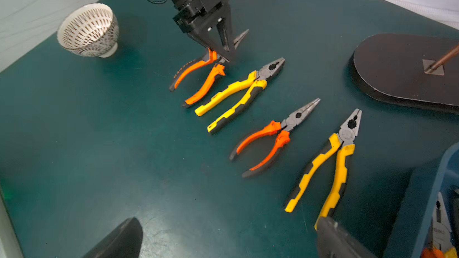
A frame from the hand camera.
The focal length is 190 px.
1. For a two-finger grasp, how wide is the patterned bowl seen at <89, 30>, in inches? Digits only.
4.7
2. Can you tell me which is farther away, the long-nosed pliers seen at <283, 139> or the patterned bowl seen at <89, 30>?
patterned bowl
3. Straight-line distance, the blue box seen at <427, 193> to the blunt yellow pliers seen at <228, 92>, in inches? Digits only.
10.8
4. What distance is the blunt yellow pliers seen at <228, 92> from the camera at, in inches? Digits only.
13.1
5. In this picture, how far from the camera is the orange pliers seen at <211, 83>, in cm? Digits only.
34.3
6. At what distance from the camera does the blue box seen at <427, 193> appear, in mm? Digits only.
196
